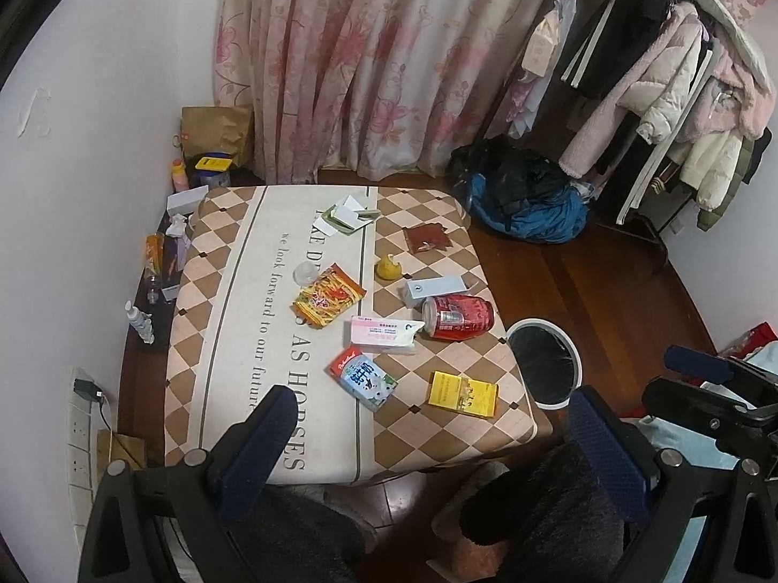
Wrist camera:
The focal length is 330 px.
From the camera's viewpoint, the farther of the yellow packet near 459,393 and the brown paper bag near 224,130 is the brown paper bag.
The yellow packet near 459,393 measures 5.5cm across.
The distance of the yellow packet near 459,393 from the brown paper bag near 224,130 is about 119.8cm.
